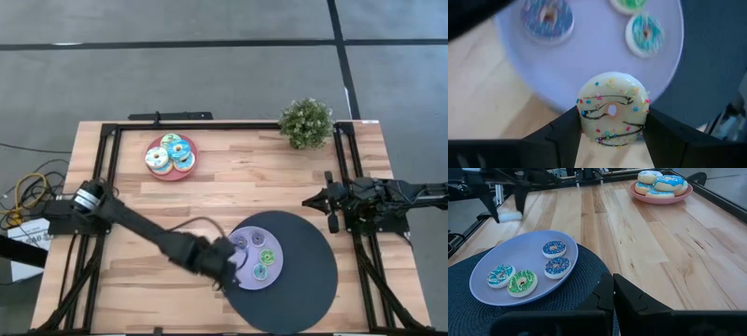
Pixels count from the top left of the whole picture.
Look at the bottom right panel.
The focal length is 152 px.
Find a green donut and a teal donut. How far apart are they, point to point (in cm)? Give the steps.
Green donut: pixel (522, 282), depth ≈ 25.3 cm
Teal donut: pixel (501, 275), depth ≈ 26.9 cm
Gap across the image ≈ 4.7 cm
Depth gap = 26.9 − 25.3 = 1.6 cm
Straight-line distance = √(gap across the image² + depth gap²) = √(4.7² + 1.6²) = 5.0 cm
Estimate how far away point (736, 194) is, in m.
2.196
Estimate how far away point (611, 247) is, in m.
0.337
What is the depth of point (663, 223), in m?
0.390
